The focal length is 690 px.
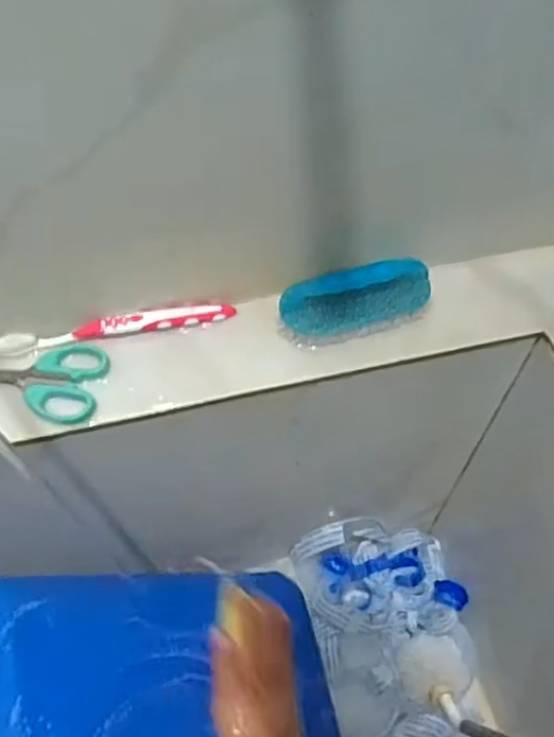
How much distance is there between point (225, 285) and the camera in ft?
1.827

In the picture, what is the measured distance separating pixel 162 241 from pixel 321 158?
0.125m

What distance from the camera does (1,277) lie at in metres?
0.498

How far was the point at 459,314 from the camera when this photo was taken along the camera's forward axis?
22.36 inches

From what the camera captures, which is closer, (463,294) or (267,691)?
(267,691)

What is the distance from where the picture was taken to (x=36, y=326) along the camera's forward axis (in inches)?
22.13

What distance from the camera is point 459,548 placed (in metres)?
0.879

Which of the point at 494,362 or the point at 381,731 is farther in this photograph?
the point at 494,362

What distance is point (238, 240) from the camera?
1.697ft

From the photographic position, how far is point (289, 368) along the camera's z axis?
1.779 feet

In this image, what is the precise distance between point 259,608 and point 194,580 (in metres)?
0.062

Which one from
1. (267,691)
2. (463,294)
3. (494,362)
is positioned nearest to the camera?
(267,691)

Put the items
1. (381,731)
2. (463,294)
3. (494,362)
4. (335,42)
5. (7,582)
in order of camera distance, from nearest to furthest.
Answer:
(335,42) < (7,582) < (463,294) < (381,731) < (494,362)

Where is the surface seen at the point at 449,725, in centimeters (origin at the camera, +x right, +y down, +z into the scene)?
(19.2, 39.7, 72.7)

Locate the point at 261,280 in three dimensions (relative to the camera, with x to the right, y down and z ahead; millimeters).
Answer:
(-12, -69, 555)

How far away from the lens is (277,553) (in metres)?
0.819

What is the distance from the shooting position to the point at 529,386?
0.834 meters

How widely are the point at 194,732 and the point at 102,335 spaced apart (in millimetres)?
305

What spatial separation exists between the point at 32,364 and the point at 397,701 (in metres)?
0.545

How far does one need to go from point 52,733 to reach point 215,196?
0.360m

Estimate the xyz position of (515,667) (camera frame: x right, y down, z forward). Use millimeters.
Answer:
(299, 375, 822)

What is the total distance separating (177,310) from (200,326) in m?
0.021
